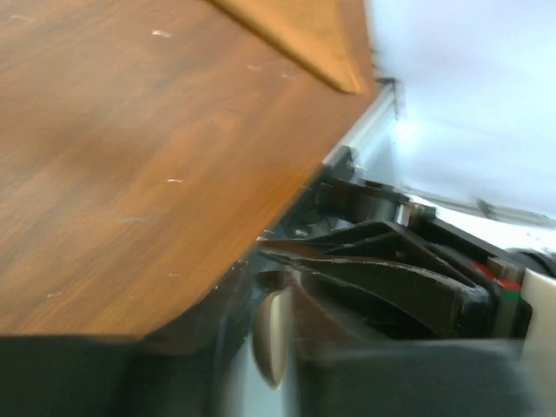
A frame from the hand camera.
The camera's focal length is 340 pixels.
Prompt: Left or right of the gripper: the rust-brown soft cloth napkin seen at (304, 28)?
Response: right

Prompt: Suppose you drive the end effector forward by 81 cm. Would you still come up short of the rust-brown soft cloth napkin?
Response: Nope.

